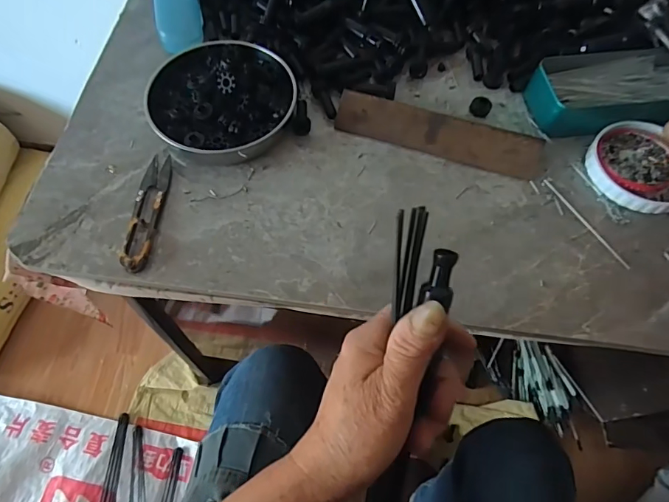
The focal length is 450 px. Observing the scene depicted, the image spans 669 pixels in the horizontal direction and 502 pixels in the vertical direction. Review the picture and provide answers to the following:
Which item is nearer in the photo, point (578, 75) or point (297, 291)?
point (297, 291)

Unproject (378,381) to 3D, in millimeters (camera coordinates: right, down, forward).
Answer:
(23, 71, 249)

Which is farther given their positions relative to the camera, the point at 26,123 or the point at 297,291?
the point at 26,123

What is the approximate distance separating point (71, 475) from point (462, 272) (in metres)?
1.020

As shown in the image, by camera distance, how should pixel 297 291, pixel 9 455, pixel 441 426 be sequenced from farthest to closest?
pixel 9 455
pixel 297 291
pixel 441 426

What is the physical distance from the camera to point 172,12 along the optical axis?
0.471 meters

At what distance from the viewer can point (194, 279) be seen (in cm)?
35.6

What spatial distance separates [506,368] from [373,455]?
965mm

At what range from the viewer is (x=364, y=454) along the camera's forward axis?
0.789ft

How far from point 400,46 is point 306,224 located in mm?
226

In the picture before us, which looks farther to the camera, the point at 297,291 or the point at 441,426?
the point at 297,291

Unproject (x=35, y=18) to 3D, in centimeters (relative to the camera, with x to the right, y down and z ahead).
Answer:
(-83.0, -64.8, 116.8)

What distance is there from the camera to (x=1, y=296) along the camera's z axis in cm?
100.9

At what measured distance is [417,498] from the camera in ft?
2.763

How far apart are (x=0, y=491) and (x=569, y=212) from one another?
121.2 cm

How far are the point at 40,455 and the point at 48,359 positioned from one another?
0.227 meters

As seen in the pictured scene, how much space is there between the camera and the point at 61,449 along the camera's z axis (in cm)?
97.6

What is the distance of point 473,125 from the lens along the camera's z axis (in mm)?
412

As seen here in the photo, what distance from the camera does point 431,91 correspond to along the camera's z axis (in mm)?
469

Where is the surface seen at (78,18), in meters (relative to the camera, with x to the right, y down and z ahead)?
(-0.755, -0.687, 1.252)

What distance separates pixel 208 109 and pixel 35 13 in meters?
1.163

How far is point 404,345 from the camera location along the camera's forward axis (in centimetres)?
24.8

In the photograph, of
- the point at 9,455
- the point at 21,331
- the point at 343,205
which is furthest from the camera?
the point at 21,331
